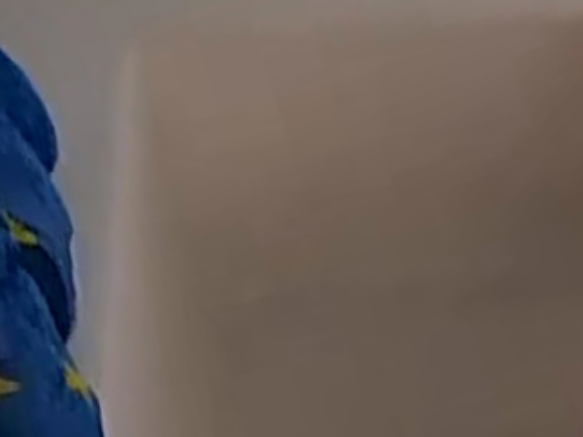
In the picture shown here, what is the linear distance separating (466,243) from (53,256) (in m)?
0.219

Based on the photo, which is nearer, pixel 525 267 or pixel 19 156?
pixel 19 156

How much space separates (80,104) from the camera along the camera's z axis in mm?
553

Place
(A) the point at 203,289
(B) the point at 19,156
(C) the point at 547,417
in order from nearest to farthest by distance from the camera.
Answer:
(B) the point at 19,156 < (A) the point at 203,289 < (C) the point at 547,417

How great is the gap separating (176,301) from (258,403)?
6.4cm

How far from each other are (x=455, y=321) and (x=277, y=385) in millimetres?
81

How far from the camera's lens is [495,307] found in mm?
541

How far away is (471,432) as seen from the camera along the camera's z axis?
0.561 meters

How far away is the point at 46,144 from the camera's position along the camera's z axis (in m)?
0.389

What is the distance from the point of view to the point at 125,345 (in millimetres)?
500

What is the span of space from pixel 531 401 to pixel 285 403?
0.367 feet

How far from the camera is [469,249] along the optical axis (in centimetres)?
52.4

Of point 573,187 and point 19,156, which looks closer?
point 19,156

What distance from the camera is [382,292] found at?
0.525 m

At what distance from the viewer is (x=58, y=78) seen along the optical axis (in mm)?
543

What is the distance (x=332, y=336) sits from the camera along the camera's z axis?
529mm

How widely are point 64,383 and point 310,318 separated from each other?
206mm

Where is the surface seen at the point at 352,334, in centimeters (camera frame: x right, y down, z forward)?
(2.6, 4.9, 53.1)

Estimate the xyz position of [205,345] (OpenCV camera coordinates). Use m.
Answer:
(-0.036, 0.052, 0.513)

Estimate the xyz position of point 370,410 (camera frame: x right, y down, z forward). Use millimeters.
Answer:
(34, 83, 547)

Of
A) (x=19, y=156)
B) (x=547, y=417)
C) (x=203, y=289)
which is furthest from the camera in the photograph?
(x=547, y=417)

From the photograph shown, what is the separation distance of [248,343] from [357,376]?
53mm
